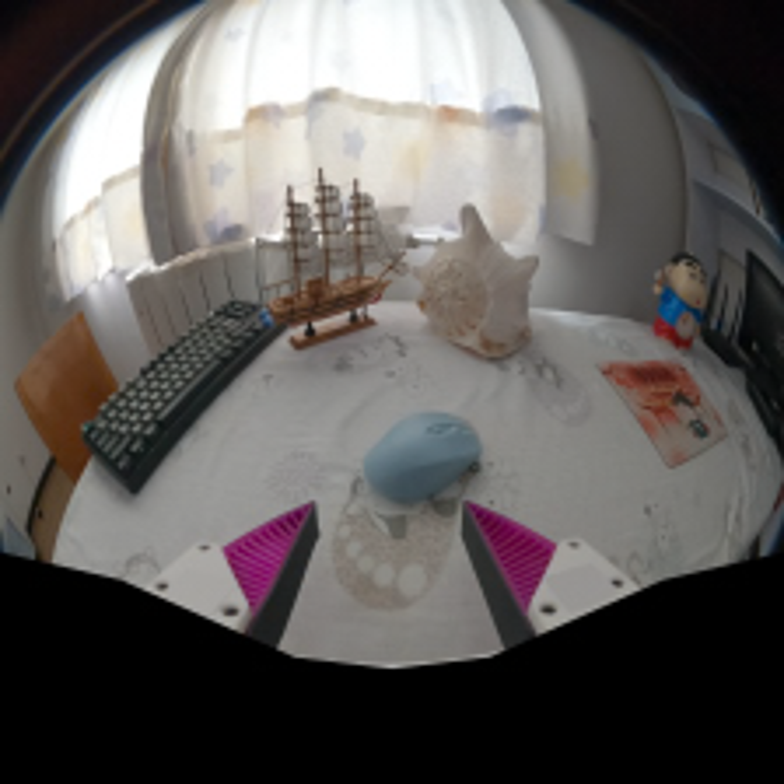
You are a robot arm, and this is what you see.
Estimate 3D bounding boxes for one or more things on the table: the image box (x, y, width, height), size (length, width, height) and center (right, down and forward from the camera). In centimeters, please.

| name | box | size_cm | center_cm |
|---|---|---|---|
| blue computer mouse | [364, 413, 119, 91] | [9.1, 5.6, 3.4] | [2.5, 5.3, 24.0] |

